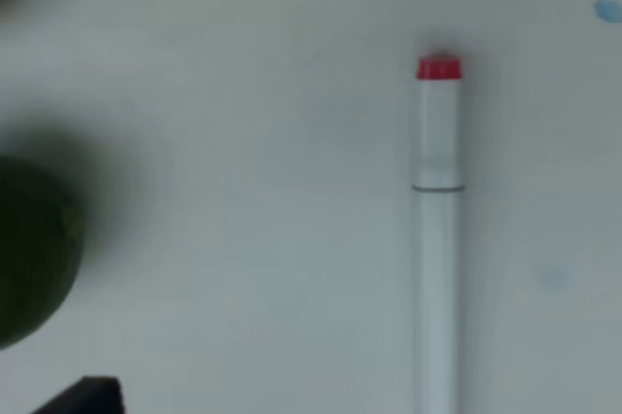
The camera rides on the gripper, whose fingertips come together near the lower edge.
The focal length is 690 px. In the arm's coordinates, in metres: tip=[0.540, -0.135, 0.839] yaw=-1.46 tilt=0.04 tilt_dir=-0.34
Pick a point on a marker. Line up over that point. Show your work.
Marker: pixel (439, 272)
Spot straight below the gripper: (375, 209)
Offset right in the picture ≈ 0.019 m
Offset up in the picture ≈ -0.016 m
Picture right, in the arm's axes = (cos(yaw), sin(yaw)) = (cos(-1.46), sin(-1.46)) = (0.111, -0.994)
Picture up, in the arm's axes = (-sin(yaw), cos(yaw)) = (0.994, 0.111)
Move = offset right · picture right + offset up · picture up = 0.019 · (0.111, -0.994) + (-0.016) · (0.994, 0.111) = (-0.014, -0.021) m
Goal = tip + move = (0.540, -0.135) + (-0.014, -0.021) = (0.526, -0.156) m
Distance to move = √((-0.014)² + (-0.021)²) = 0.025 m
Lined up to begin with (within 0.02 m)? 0.025 ≥ 0.02, so no
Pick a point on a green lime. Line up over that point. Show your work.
Green lime: pixel (29, 249)
Spot straight below the gripper: (375, 209)
Offset right in the picture ≈ -0.093 m
Offset up in the picture ≈ 0.001 m
Picture right, in the arm's axes = (cos(yaw), sin(yaw)) = (cos(-1.46), sin(-1.46)) = (0.111, -0.994)
Picture up, in the arm's axes = (-sin(yaw), cos(yaw)) = (0.994, 0.111)
Move = offset right · picture right + offset up · picture up = -0.093 · (0.111, -0.994) + 0.001 · (0.994, 0.111) = (-0.009, 0.093) m
Goal = tip + move = (0.540, -0.135) + (-0.009, 0.093) = (0.531, -0.042) m
Distance to move = √((-0.009)² + 0.093²) = 0.093 m
Lined up to begin with (within 0.02 m)? 0.093 ≥ 0.02, so no
